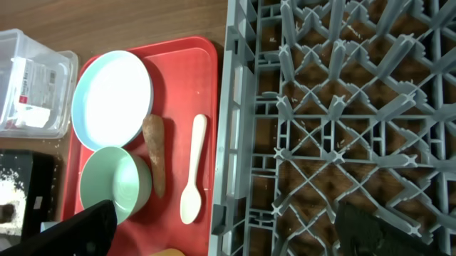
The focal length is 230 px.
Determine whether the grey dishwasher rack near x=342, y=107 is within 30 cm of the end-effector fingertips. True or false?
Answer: True
